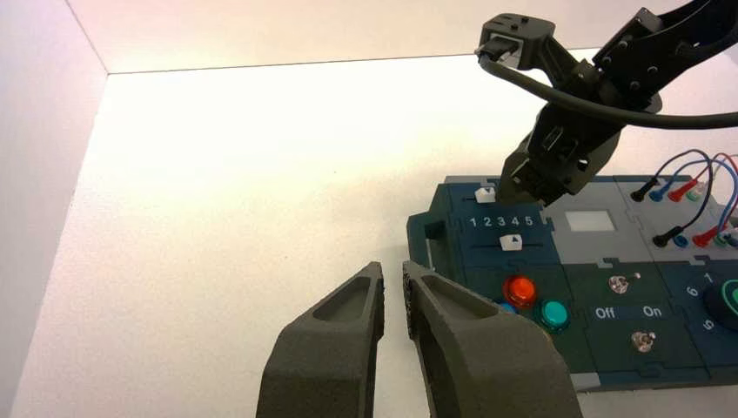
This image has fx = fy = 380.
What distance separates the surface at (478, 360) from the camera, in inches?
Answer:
3.0 inches, roughly.
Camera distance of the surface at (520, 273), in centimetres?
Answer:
Estimated at 36.2 centimetres.
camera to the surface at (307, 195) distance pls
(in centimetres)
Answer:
Its depth is about 50.0 centimetres.
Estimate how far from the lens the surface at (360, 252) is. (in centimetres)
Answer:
It's about 46.1 centimetres away.
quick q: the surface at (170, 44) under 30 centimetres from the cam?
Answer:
No.
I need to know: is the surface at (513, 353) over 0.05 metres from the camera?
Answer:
Yes.
